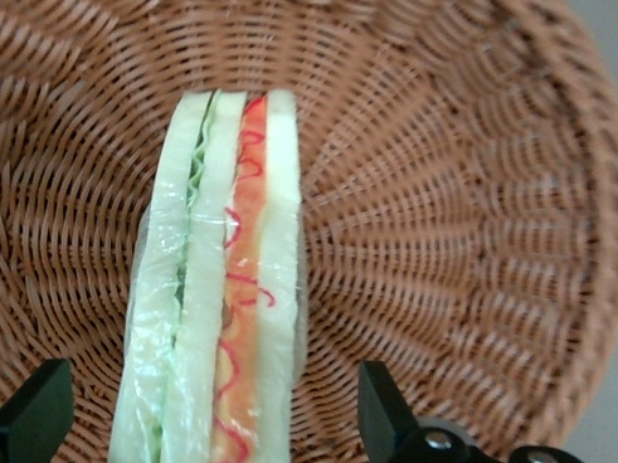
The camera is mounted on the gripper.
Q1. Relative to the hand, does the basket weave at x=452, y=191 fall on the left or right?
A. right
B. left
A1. A

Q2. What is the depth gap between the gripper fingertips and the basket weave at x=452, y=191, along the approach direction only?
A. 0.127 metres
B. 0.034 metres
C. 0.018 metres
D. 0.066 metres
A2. D

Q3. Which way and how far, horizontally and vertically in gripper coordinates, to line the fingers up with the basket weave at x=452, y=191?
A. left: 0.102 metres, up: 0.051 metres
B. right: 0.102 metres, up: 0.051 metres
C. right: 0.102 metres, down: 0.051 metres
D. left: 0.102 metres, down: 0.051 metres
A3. B

